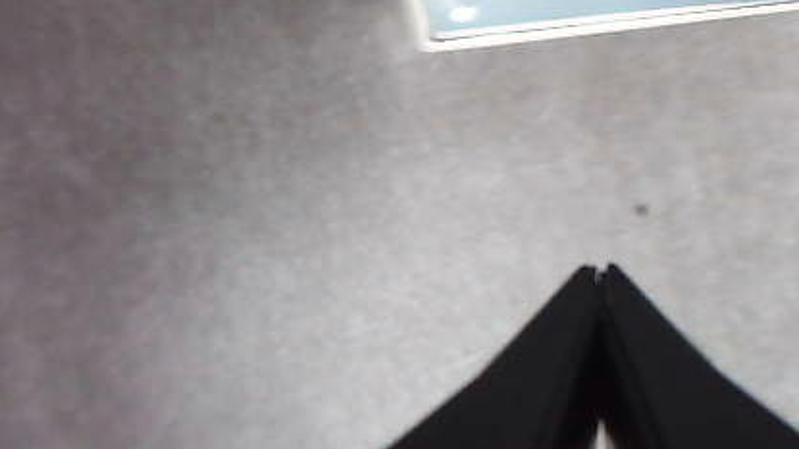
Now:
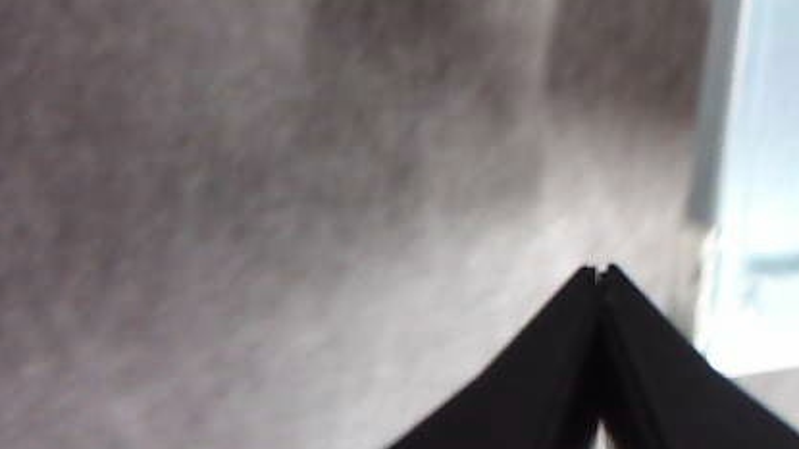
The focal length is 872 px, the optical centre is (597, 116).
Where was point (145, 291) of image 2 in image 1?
[68, 90]
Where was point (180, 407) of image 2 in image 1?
[118, 164]
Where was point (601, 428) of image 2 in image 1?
on the gripper
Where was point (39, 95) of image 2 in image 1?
out of view
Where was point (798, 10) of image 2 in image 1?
out of view
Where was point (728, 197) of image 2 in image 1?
out of view
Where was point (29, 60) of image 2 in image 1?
out of view
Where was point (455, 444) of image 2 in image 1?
on the gripper
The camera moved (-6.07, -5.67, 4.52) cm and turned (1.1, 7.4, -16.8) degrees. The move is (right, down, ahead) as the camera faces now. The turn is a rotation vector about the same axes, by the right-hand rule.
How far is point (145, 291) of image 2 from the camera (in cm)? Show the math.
Same point in image 1: (68, 90)
Lens distortion: small
Corrected for the turn = (68, 90) rotated by (-1.1, -7.4, 16.8) degrees = (-66, -78)
Parallax in y = -78 − 291 = -369 px
Pixels from centre = -78 − 116 = -194 px
Depth = (focal length × move down − pixels from centre × move ahead) / parallax = (872 × (-5.67) − (-194) × 4.52) / (-369) = (-4944.24 − (-876.88)) / (-369) = -4067.36 / (-369) = 11.0 cm
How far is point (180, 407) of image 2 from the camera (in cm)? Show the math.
Same point in image 1: (118, 164)
Lens distortion: small
Corrected for the turn = (118, 164) rotated by (-1.1, -7.4, 16.8) degrees = (-34, 15)
Parallax in y = 15 − 407 = -392 px
Pixels from centre = 15 − 116 = -101 px
Depth = (focal length × move down − pixels from centre × move ahead) / parallax = (872 × (-5.67) − (-101) × 4.52) / (-392) = (-4944.24 − (-456.52)) / (-392) = -4487.72 / (-392) = 11.4 cm
